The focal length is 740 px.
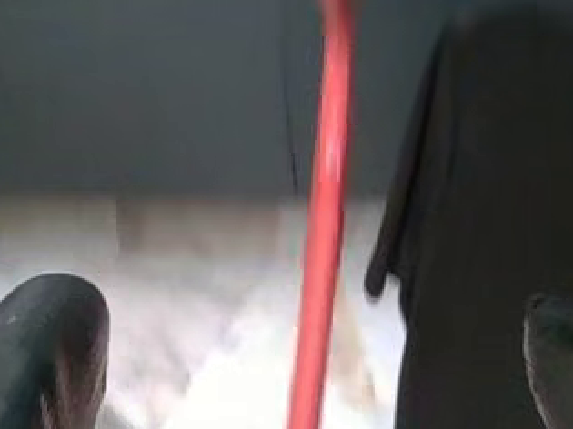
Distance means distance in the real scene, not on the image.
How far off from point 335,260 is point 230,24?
73.1 centimetres

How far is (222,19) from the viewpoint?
837 millimetres

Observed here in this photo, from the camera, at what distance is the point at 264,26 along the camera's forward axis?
2.749 feet

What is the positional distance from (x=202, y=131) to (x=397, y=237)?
502mm

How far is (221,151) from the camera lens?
0.96m

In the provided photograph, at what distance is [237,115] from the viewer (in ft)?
3.02

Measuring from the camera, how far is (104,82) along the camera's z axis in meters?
0.91

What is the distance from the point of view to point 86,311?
3.45 inches

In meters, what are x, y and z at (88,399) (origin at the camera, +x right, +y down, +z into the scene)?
(-0.023, 0.022, 0.086)

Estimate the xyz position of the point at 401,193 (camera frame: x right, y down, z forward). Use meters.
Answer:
(0.072, -0.013, 0.470)

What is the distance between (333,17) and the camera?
181 mm

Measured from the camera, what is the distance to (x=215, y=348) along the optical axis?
114.2 centimetres

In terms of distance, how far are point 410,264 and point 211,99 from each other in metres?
0.49

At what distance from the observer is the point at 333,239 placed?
0.485 ft

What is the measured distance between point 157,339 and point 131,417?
0.15 m

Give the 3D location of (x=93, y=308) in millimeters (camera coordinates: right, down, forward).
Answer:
(-24, 12, 92)
